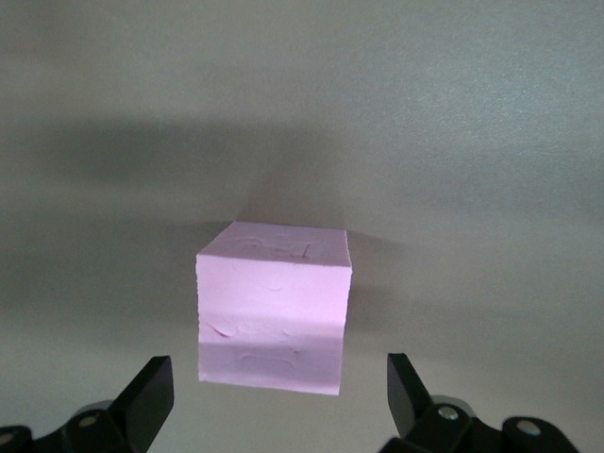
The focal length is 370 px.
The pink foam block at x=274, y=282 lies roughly 4.0 cm from the fingertips.
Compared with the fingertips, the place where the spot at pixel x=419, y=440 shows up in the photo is lower.
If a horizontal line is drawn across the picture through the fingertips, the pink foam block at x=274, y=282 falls above it.
